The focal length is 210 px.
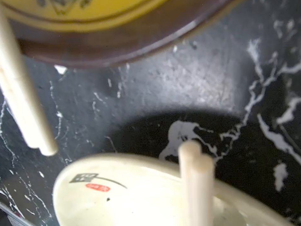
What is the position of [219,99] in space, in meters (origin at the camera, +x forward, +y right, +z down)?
(0.062, 0.021, -0.004)

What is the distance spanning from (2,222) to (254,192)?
1.004 feet

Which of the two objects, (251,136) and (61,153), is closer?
(251,136)

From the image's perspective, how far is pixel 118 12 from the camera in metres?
0.06

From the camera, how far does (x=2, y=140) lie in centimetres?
17.0

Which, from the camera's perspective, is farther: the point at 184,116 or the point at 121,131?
the point at 121,131

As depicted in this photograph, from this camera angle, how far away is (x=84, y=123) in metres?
0.11

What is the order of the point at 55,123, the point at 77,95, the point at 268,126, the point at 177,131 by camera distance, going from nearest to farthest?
the point at 268,126 → the point at 177,131 → the point at 77,95 → the point at 55,123

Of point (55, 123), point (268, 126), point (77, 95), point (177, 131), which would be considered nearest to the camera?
point (268, 126)

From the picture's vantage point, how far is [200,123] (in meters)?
0.07

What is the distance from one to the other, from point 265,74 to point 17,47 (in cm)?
6.6

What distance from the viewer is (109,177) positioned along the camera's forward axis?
0.328ft

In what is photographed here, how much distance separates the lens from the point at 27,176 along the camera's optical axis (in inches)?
7.15

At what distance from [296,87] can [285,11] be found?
0.056 ft

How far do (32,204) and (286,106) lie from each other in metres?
0.23

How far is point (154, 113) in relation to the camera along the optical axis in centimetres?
7.9

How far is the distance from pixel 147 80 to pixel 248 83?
0.03 m

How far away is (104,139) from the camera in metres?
0.10

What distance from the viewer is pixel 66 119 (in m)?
0.11

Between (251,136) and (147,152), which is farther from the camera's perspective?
(147,152)

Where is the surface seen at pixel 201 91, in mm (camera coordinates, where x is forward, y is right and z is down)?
(64, 16, -6)

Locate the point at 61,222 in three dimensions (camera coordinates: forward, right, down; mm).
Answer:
(128, -46, 56)

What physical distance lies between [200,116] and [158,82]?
0.056ft
